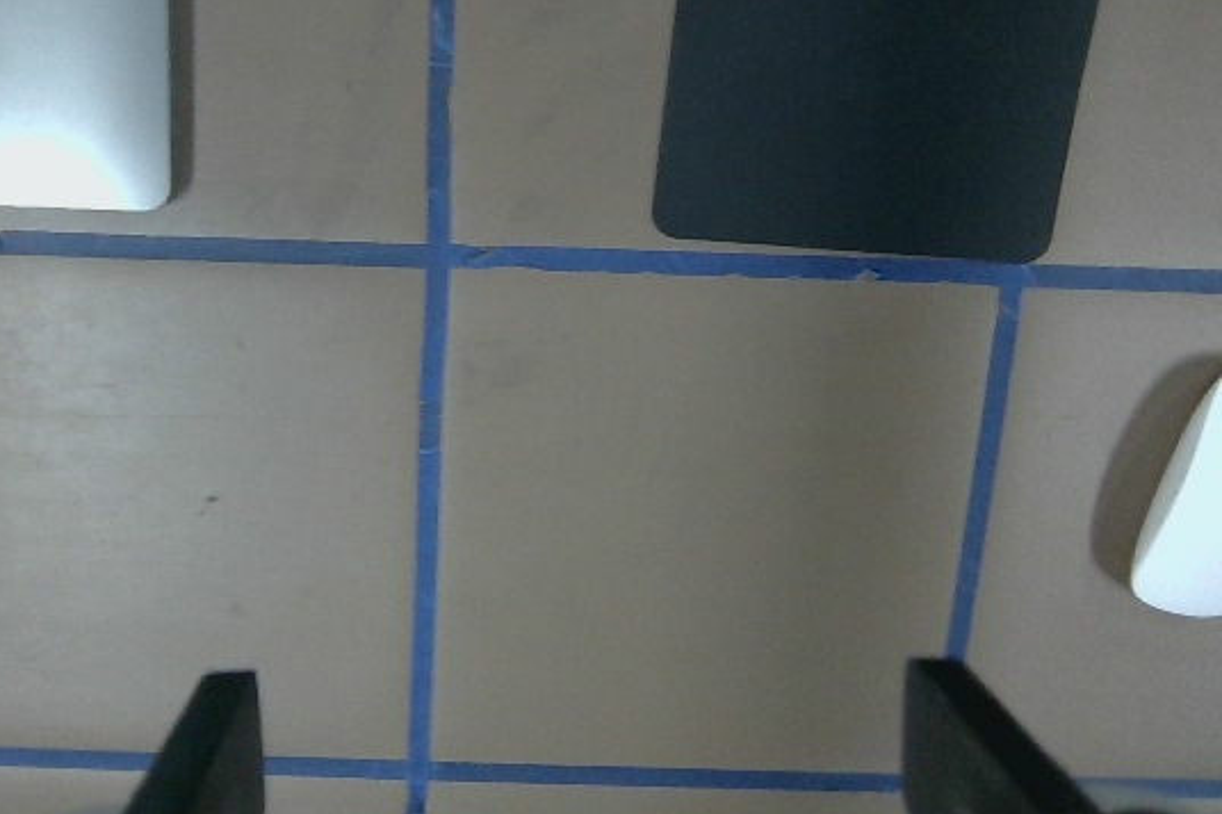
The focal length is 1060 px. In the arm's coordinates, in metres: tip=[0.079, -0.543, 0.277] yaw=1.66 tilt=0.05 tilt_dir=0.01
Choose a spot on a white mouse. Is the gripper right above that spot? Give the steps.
White mouse: pixel (1179, 550)
Going straight down, the gripper lands at: (529, 337)
Offset right in the picture ~ 0.276 m
Offset up in the picture ~ -0.098 m
Picture right, in the arm's axes = (cos(yaw), sin(yaw)) = (cos(1.66), sin(1.66)) = (-0.089, 0.996)
Picture up, in the arm's axes = (-sin(yaw), cos(yaw)) = (-0.996, -0.089)
Move = offset right * picture right + offset up * picture up = 0.276 * (-0.089, 0.996) + (-0.098) * (-0.996, -0.089) = (0.073, 0.284) m
Goal = tip + move = (0.079, -0.543) + (0.073, 0.284) = (0.152, -0.259) m
Distance to move = sqrt(0.073**2 + 0.284**2) = 0.293 m
Lined up (within 0.02 m)? 0.293 >= 0.02, so no
